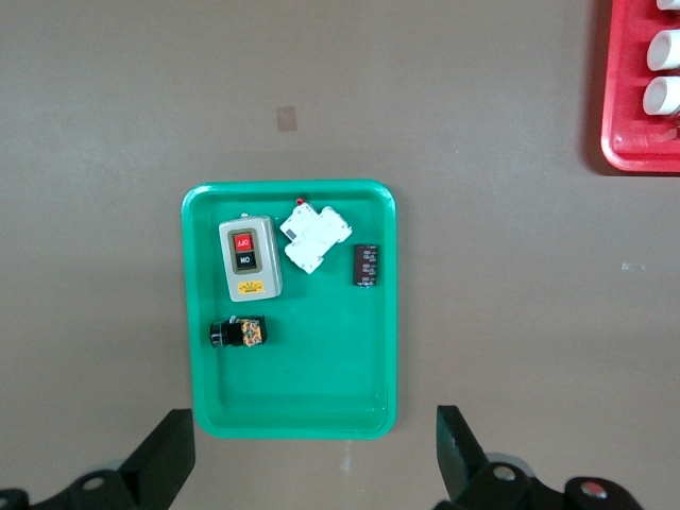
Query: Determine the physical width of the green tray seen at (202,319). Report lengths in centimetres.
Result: around 26.4 centimetres
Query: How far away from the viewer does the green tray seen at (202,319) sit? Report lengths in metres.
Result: around 0.525 metres
